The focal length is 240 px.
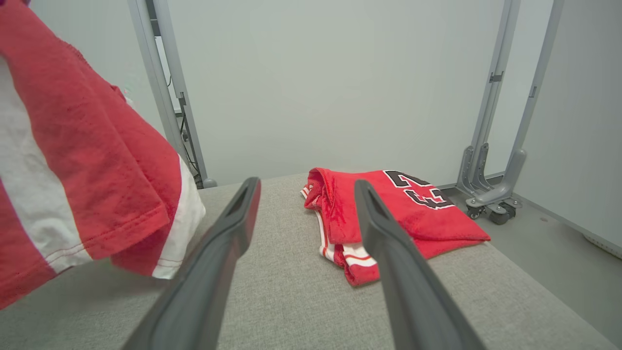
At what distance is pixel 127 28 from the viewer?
519 millimetres

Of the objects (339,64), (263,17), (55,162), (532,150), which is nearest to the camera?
(55,162)

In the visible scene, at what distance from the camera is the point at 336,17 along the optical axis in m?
0.60

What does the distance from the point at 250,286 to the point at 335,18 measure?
0.67 metres

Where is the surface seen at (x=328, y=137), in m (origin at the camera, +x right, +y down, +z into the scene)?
(0.056, -0.176, 0.759)

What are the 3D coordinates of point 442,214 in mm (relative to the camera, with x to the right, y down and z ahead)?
(170, 29, 305)

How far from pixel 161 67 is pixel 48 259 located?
23.04 inches

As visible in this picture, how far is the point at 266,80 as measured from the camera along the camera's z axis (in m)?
0.64

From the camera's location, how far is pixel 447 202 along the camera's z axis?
1.079 feet

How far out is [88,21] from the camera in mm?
494

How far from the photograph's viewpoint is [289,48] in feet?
2.02

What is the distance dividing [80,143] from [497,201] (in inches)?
43.11

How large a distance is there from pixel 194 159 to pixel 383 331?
697 millimetres

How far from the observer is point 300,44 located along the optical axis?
618 millimetres

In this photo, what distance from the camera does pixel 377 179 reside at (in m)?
0.36

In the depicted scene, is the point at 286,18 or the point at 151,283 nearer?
the point at 151,283

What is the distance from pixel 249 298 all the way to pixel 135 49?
649 mm

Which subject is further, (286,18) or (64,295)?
(286,18)

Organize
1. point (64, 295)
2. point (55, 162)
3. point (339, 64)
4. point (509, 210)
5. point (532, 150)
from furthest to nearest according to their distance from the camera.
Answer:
point (509, 210)
point (532, 150)
point (339, 64)
point (64, 295)
point (55, 162)

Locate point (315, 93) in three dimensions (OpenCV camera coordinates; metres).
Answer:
(0.012, -0.286, 0.686)

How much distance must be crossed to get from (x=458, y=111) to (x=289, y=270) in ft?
2.83

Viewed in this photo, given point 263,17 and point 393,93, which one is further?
point 393,93

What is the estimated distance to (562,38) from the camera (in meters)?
0.58
